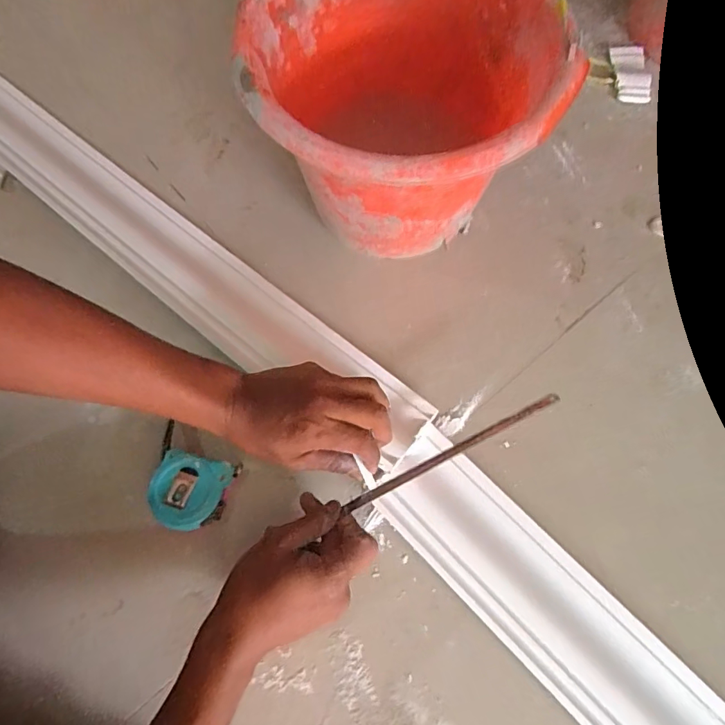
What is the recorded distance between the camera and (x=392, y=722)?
1.236 feet

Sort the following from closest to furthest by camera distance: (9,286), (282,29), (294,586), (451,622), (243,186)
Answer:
(9,286)
(294,586)
(451,622)
(282,29)
(243,186)

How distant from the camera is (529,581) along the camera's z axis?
1.317 feet

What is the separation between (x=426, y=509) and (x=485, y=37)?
0.471 meters

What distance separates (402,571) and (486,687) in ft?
0.353

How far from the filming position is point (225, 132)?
0.617 meters

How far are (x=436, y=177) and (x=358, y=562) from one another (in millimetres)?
290

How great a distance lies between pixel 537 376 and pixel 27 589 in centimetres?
51.0

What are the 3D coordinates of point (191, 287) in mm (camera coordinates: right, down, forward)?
(-178, -78, 492)

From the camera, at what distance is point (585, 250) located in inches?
21.56

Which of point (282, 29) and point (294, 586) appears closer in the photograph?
point (294, 586)

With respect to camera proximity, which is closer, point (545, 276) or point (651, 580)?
point (651, 580)

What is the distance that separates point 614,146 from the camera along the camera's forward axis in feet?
2.017

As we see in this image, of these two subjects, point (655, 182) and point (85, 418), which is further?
point (655, 182)

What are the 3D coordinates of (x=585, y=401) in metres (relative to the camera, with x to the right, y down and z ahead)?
(0.226, 0.039, 0.479)

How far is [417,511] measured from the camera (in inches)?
16.11

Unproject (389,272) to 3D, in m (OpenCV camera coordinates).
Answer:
(0.030, -0.101, 0.528)

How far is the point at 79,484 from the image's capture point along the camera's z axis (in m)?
0.451

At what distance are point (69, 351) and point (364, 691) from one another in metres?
0.342

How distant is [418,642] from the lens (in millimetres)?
396

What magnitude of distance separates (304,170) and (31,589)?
1.457 feet

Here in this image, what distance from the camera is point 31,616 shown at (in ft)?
1.334

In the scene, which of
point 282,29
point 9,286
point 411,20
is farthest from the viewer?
point 411,20
